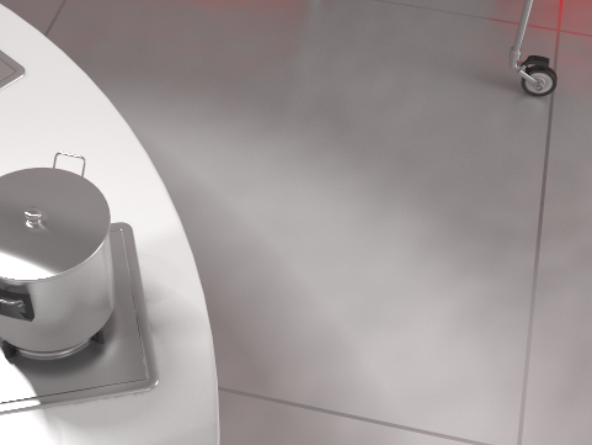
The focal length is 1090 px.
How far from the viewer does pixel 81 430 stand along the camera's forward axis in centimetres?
141

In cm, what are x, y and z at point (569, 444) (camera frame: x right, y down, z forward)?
(61, 50, 244)

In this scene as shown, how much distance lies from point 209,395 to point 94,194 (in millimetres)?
308

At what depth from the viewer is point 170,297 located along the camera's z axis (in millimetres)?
1555

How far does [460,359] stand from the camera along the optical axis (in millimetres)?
2574

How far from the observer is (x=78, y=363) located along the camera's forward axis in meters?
1.47

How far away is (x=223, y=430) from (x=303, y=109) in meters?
1.06

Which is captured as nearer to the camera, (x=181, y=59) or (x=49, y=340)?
(x=49, y=340)

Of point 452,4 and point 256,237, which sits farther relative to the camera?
point 452,4

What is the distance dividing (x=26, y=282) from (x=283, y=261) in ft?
4.78

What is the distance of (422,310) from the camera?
8.74 feet

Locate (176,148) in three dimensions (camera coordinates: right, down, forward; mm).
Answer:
(-326, -201, 2983)

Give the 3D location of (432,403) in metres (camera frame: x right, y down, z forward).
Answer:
(0.31, 0.41, 2.49)

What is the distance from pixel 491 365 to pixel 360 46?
3.82 feet

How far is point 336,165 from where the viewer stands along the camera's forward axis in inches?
117

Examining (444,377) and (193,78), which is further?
(193,78)

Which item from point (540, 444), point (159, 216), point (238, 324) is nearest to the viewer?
point (159, 216)

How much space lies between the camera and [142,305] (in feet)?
5.05

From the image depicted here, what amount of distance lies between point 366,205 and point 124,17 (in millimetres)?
1020

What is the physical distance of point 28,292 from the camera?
134 cm

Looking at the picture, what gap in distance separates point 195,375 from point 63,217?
0.28 metres

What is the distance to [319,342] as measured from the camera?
2586 mm

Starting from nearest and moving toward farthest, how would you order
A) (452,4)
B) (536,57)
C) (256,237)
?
(256,237) → (536,57) → (452,4)
